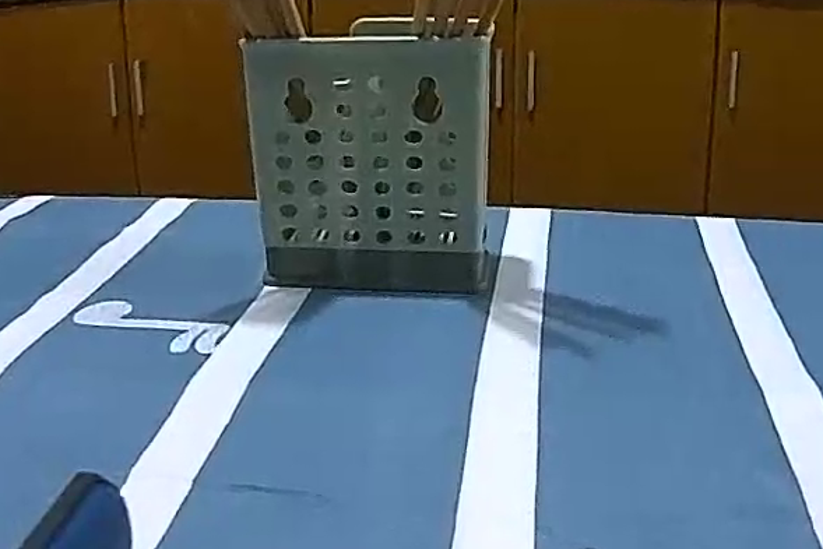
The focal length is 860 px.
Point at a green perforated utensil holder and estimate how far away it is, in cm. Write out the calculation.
Position in the image: (368, 132)
Opposite edges: (252, 151), (487, 156)
Size in pixels = sqrt((487 - 252)**2 + (156 - 151)**2) = 235 px
Actual size ~ 13.0 cm
Depth = focal length * actual size / size in pixels = 860 * 13.0 / 235 = 47.6 cm
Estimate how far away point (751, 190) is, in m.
1.654
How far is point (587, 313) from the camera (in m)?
0.464
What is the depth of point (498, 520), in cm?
30.0
